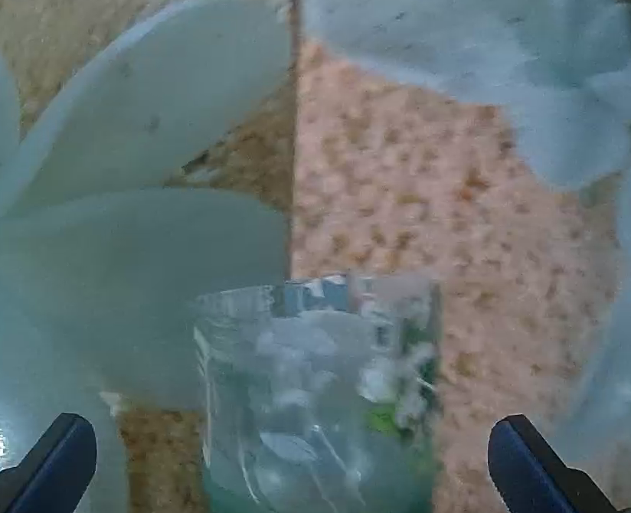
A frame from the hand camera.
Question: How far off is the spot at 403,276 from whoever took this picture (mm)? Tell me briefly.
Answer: The camera is 157 mm from the spot at 403,276.

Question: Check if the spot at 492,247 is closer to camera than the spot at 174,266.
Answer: no

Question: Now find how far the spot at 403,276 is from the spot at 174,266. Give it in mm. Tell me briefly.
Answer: The distance is about 75 mm.

